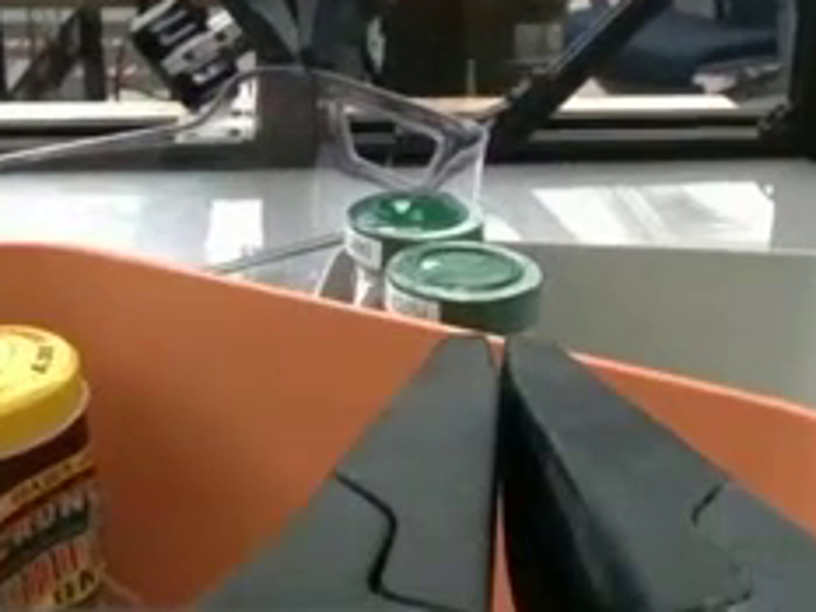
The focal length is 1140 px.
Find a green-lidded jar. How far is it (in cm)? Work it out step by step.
Pixel: (457, 285)
Endpoints: (387, 269), (538, 297)
Size in pixels = √((538 - 387)² + (297 - 269)²) = 154 px
True size ≈ 4.3 cm
Depth = focal length · true size / size in pixels = 1140 · 4.3 / 154 = 31.8 cm
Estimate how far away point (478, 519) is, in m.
0.07
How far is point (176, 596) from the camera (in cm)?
32.0
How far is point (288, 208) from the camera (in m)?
0.69
